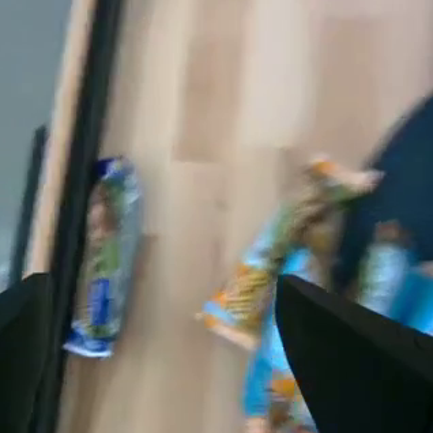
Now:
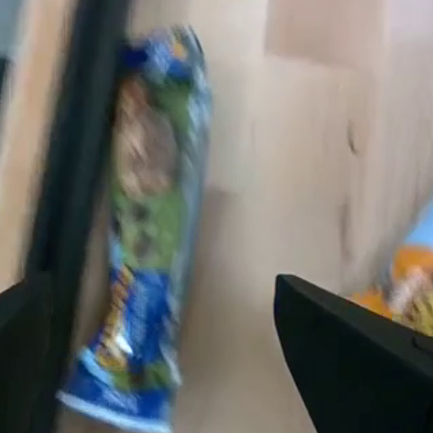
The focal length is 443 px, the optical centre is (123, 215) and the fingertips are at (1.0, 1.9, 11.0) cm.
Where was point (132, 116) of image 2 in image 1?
[96, 202]
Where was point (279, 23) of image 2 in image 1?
[181, 142]
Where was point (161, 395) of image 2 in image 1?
[108, 339]
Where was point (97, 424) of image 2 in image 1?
[82, 357]
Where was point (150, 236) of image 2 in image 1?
[102, 262]
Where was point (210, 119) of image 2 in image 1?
[143, 196]
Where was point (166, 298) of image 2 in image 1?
[109, 292]
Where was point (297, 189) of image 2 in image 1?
[191, 233]
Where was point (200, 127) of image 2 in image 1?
[134, 202]
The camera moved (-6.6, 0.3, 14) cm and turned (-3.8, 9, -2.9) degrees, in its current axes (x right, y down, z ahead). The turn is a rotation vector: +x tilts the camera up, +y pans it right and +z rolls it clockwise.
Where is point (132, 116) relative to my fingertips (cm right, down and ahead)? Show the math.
In image 1: (96, 202)
Lens distortion: small
Without the rotation = (96, 202) rotated by (3.8, -9, 2.9) degrees = (26, 169)
Parallax in x = 26 - 132 = -106 px
Pixels from centre = 26 - 123 = -97 px
Depth = (focal length * move right - pixels from centre * move ahead) / parallax = (443 * (-6.6) - (-97) * 14) / (-106) = (-2923.8 - (-1358)) / (-106) = -1565.8 / (-106) = 14.8 cm
Right of the camera = (x - centre x) * depth / focal length = (132 - 123) * 14.8 / 443 = 0.3 cm
Down from the camera = (y - centre y) * depth / focal length = (116 - 215) * 14.8 / 443 = -3.3 cm
Offset = (right, down, depth) - fingertips = (0.3, -3.3, 14.8) - (1.0, 1.9, 11.0) = (-0.7, -5.2, 3.8) cm
Between the fingers? no
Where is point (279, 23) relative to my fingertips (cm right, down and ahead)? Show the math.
In image 1: (181, 142)
Lens distortion: small
Without the rotation = (181, 142) rotated by (3.8, -9, 2.9) degrees = (116, 113)
Parallax in x = 116 - 279 = -163 px
Pixels from centre = 116 - 123 = -7 px
Depth = (focal length * move right - pixels from centre * move ahead) / parallax = (443 * (-6.6) - (-7) * 14) / (-163) = (-2923.8 - (-98)) / (-163) = -2825.8 / (-163) = 17.3 cm
Right of the camera = (x - centre x) * depth / focal length = (279 - 123) * 17.3 / 443 = 6.1 cm
Down from the camera = (y - centre y) * depth / focal length = (23 - 215) * 17.3 / 443 = -7.5 cm
Offset = (right, down, depth) - fingertips = (6.1, -7.5, 17.3) - (1.0, 1.9, 11.0) = (5.1, -9.4, 6.3) cm
Between the fingers? no
